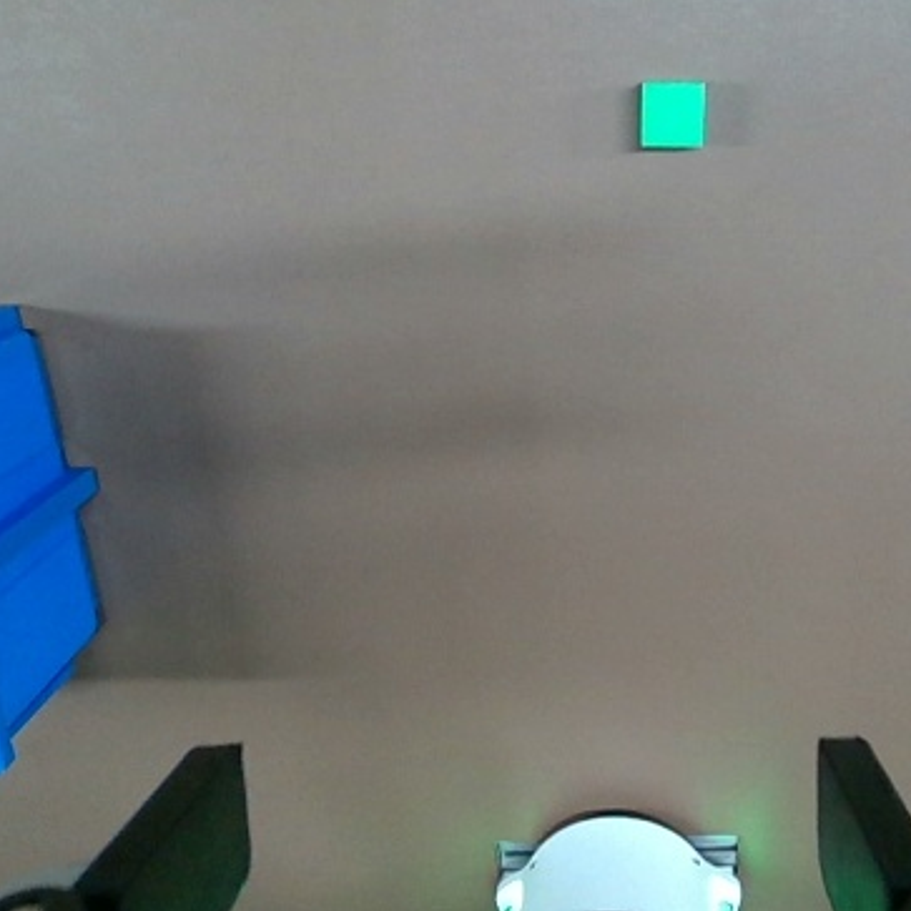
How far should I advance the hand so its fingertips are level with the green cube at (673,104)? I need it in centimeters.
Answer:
39.8 cm
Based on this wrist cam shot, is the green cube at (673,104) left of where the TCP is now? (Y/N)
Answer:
N
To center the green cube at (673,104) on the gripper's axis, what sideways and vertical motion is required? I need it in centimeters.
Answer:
right by 5.6 cm and up by 18.1 cm
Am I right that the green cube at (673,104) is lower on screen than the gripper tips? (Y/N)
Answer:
N
